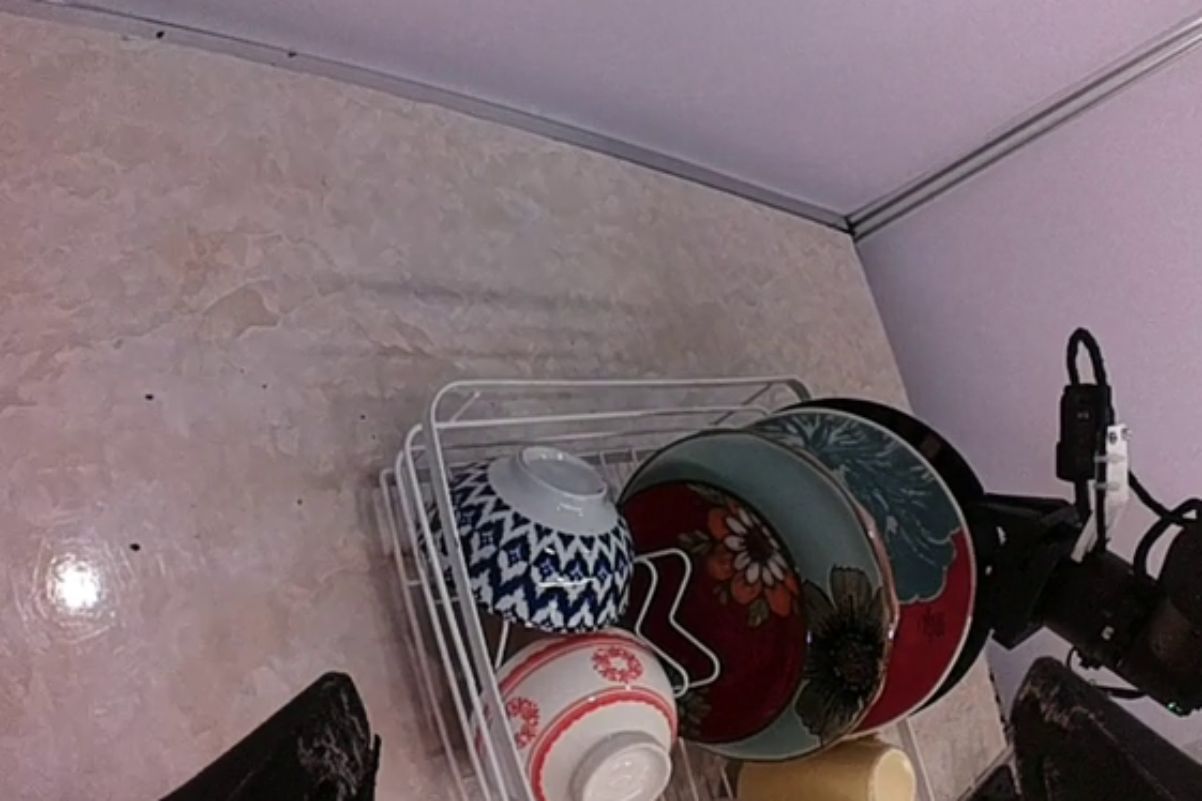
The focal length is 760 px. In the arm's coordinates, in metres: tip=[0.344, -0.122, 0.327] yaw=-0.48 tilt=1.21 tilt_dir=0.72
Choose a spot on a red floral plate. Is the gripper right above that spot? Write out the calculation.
Red floral plate: pixel (742, 602)
Going straight down, the gripper lands at: (227, 729)
Offset right in the picture ~ 0.232 m
Offset up in the picture ~ 0.097 m
Picture right, in the arm's axes = (cos(yaw), sin(yaw)) = (cos(-0.48), sin(-0.48)) = (0.887, -0.462)
Picture up, in the arm's axes = (-sin(yaw), cos(yaw)) = (0.462, 0.887)
Move = offset right * picture right + offset up * picture up = 0.232 * (0.887, -0.462) + 0.097 * (0.462, 0.887) = (0.251, -0.021) m
Target = tip + move = (0.344, -0.122) + (0.251, -0.021) = (0.595, -0.143) m
Distance to move = sqrt(0.251**2 + (-0.021)**2) = 0.252 m
Lined up (within 0.02 m)? 0.252 >= 0.02, so no
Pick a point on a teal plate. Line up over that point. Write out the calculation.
Teal plate: pixel (832, 538)
Going straight down, the gripper lands at: (227, 729)
Offset right in the picture ~ 0.232 m
Offset up in the picture ~ 0.116 m
Picture right, in the arm's axes = (cos(yaw), sin(yaw)) = (cos(-0.48), sin(-0.48)) = (0.887, -0.462)
Picture up, in the arm's axes = (-sin(yaw), cos(yaw)) = (0.462, 0.887)
Move = offset right * picture right + offset up * picture up = 0.232 * (0.887, -0.462) + 0.116 * (0.462, 0.887) = (0.259, -0.004) m
Target = tip + move = (0.344, -0.122) + (0.259, -0.004) = (0.603, -0.126) m
Distance to move = sqrt(0.259**2 + (-0.004)**2) = 0.259 m
Lined up before moving (within 0.02 m)? 0.259 >= 0.02, so no
